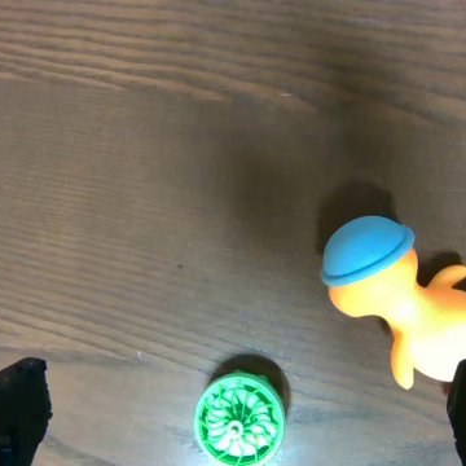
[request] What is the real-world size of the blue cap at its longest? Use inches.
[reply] around 1.9 inches
